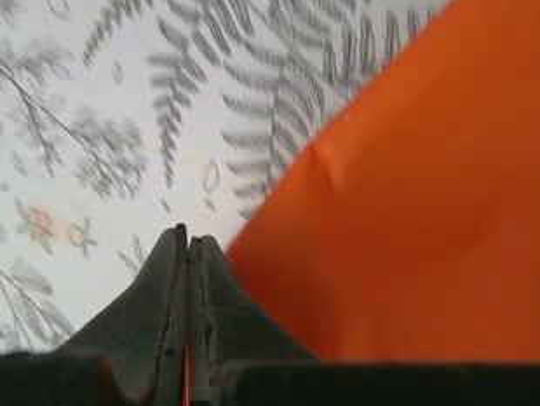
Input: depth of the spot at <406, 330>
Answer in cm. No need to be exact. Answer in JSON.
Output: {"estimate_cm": 16}
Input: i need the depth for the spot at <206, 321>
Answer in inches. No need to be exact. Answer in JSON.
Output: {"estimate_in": 4}
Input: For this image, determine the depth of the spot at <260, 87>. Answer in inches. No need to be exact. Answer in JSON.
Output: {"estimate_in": 7}
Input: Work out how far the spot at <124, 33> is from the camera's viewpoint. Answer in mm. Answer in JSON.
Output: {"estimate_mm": 185}
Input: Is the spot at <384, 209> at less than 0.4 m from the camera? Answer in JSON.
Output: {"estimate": true}
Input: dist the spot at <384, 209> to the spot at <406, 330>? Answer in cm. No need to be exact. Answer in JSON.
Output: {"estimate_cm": 3}
